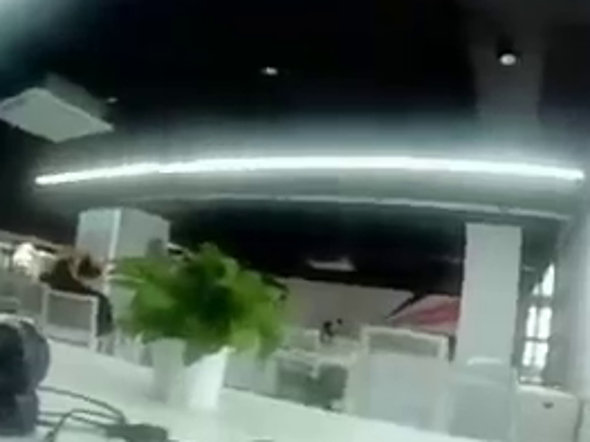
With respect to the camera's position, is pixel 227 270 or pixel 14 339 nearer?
pixel 14 339

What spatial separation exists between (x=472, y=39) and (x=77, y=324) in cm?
327.2

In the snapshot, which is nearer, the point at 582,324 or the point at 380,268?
the point at 582,324

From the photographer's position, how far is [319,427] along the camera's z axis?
85.1 centimetres

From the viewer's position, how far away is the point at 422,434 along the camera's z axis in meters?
0.913

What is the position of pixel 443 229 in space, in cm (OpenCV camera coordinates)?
(163.2, 6.2, 506.6)

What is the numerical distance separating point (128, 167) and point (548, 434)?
4.147 meters

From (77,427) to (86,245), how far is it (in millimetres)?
4600

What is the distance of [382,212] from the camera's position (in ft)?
16.771

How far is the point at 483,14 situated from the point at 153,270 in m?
2.343

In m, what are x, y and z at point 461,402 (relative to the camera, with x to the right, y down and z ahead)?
(0.498, 0.502, 1.250)

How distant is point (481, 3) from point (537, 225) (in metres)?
3.366

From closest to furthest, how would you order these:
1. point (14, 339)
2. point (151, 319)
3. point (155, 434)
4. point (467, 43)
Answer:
point (14, 339) → point (155, 434) → point (151, 319) → point (467, 43)

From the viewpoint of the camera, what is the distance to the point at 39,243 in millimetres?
4560

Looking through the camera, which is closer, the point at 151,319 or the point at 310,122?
the point at 151,319

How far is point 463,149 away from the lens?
12.348 feet

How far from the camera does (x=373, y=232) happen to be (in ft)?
16.853

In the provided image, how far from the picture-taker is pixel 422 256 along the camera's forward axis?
503.0cm

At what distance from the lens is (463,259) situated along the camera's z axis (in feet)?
16.371

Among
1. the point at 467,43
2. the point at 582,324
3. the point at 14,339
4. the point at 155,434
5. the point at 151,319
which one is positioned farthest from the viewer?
the point at 582,324

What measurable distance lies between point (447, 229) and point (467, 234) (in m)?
0.232

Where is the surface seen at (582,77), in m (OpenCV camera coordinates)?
(1.866, -0.978, 2.564)

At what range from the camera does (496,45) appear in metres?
2.546
